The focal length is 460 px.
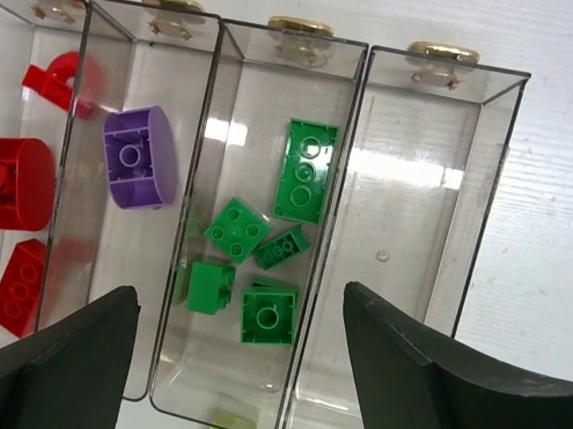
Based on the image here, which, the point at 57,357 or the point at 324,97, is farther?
the point at 324,97

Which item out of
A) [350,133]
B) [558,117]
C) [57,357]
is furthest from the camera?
[558,117]

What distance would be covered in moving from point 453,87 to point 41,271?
284 millimetres

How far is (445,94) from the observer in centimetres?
29.6

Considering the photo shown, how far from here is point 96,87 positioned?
280 mm

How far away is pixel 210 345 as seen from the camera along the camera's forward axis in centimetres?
31.9

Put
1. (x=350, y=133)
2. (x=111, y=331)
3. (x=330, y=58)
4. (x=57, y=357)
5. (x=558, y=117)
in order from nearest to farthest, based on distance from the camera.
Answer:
(x=57, y=357) → (x=111, y=331) → (x=350, y=133) → (x=330, y=58) → (x=558, y=117)

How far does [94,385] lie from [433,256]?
0.803 ft

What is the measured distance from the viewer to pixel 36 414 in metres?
0.077

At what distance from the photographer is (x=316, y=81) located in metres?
0.305

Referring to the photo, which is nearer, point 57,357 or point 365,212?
point 57,357

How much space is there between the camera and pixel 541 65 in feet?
0.964

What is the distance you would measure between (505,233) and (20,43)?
35.7cm

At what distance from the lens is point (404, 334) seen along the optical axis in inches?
3.86

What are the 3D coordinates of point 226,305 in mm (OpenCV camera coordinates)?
(-42, 64, 316)

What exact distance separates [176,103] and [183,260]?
0.116 meters

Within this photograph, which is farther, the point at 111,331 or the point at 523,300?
the point at 523,300

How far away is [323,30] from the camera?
26.0 centimetres

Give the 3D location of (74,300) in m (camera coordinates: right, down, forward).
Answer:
(-0.148, 0.060, 0.308)

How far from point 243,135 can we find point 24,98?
6.52 inches

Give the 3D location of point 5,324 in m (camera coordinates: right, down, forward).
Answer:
(-0.199, 0.078, 0.306)

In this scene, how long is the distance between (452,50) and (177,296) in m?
0.208

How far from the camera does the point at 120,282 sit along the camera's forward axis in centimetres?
32.3
